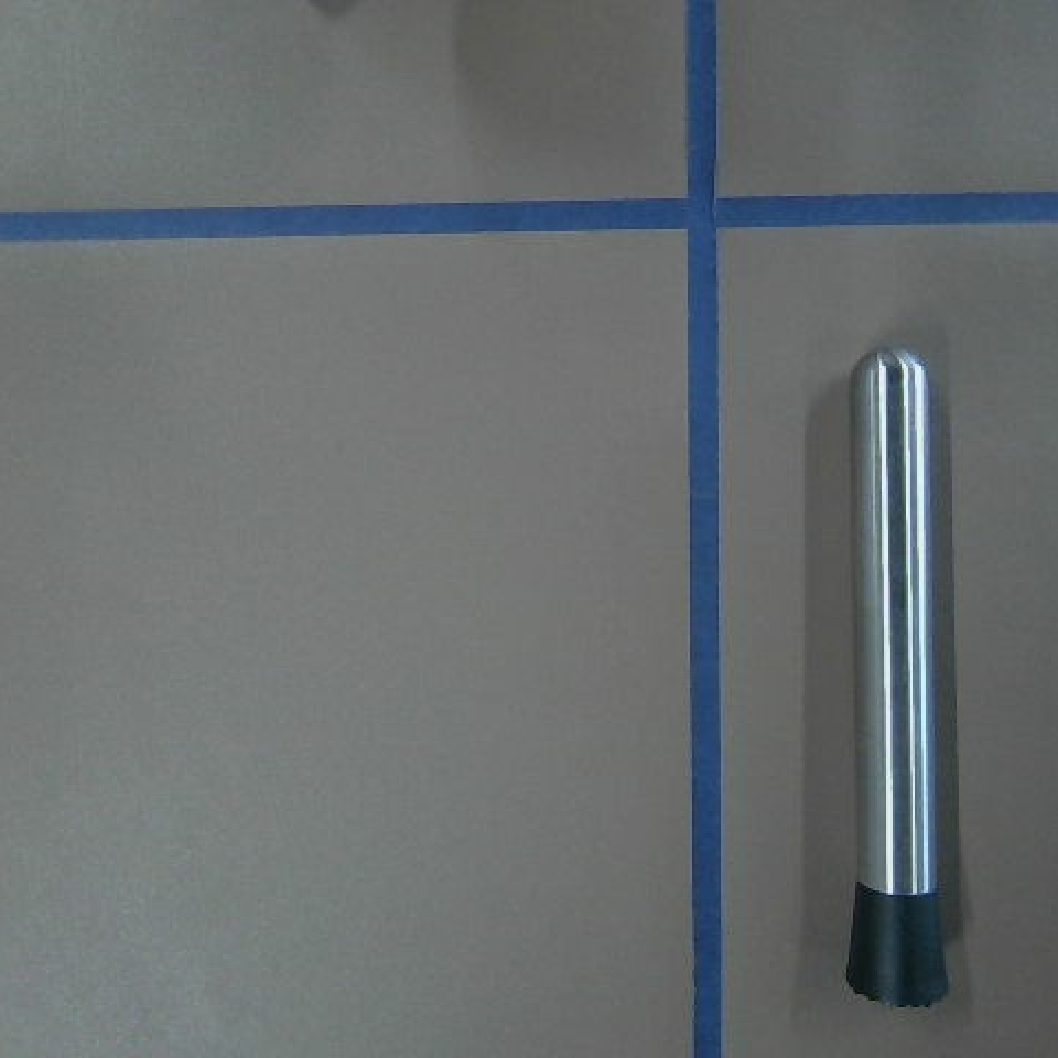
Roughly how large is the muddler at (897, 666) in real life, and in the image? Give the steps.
Actual size ~ 20.8 cm
Opposite edges: (897, 351), (897, 1006)
Size in the image = 1006 - 351 = 655 px
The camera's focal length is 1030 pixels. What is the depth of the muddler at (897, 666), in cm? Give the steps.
Depth = focal length * actual size / size in the image = 1030 * 20.8 / 655 = 32.7 cm
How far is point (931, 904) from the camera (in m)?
0.328
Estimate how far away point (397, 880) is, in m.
0.353
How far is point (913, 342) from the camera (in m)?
0.339
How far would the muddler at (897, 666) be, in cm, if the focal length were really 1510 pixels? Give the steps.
Depth = focal length * actual size / size in the image = 1510 * 20.8 / 655 = 48.0 cm
